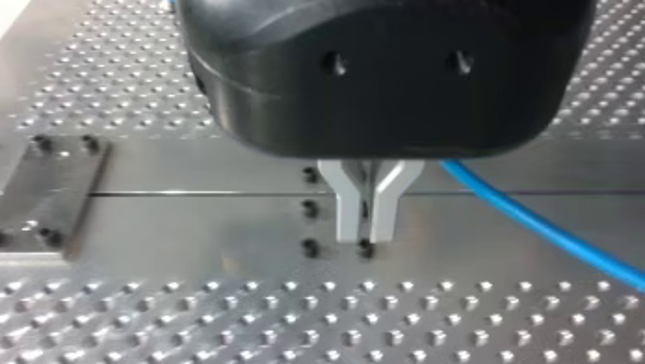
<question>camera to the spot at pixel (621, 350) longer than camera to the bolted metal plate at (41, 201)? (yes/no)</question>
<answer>no</answer>
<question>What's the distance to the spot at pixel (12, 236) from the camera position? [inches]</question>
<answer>It's roughly 12.0in from the lens.</answer>
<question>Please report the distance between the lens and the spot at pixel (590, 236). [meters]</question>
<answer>0.312m.</answer>
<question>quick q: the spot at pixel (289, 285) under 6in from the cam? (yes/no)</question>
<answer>no</answer>
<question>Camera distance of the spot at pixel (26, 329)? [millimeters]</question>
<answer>Maybe 269mm.</answer>
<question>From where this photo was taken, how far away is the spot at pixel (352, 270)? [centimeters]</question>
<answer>Depth: 29.5cm.</answer>
